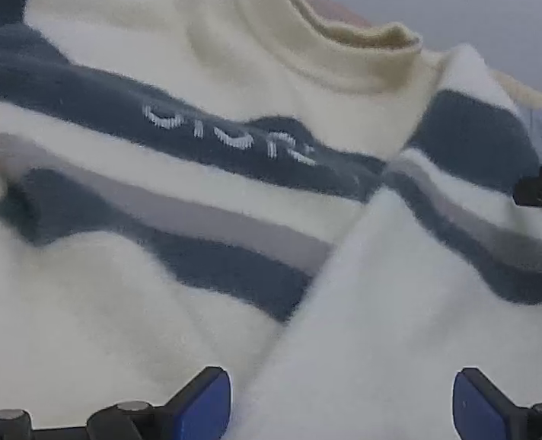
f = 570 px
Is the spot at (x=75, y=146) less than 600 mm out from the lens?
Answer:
yes
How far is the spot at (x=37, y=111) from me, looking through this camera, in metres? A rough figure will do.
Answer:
0.27 m
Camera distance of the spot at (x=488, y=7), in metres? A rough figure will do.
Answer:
1.17 m
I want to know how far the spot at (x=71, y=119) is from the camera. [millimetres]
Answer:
273 mm
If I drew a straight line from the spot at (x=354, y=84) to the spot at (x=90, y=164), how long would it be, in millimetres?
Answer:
322 mm
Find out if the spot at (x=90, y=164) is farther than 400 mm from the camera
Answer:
no
